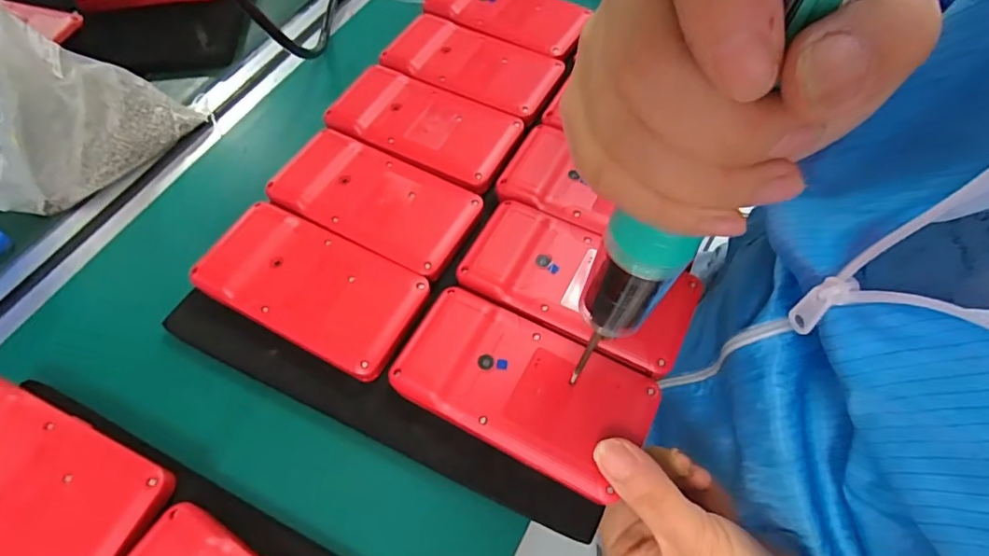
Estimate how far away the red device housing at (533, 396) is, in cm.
25.6
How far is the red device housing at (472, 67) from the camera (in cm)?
37.7
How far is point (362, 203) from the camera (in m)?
0.308
